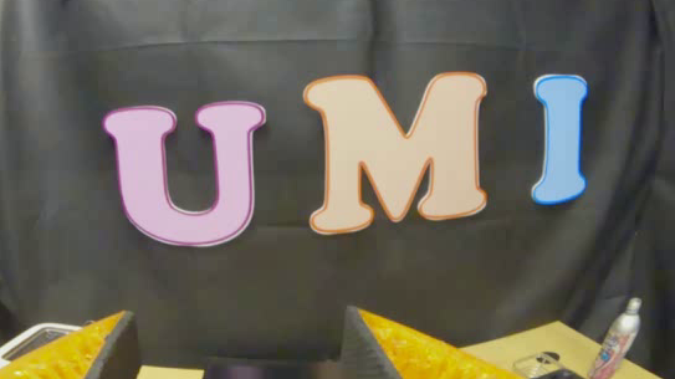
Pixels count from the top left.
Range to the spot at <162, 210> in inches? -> 27.1 in
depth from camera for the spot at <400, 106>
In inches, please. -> 28.4 in
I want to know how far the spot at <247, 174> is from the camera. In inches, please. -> 27.5 in
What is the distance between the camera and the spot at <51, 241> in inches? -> 25.9 in
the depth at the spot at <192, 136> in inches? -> 26.6 in
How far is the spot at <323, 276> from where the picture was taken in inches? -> 29.7 in
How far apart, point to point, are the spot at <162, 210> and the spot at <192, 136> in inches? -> 6.6 in
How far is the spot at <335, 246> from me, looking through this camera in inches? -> 29.4 in
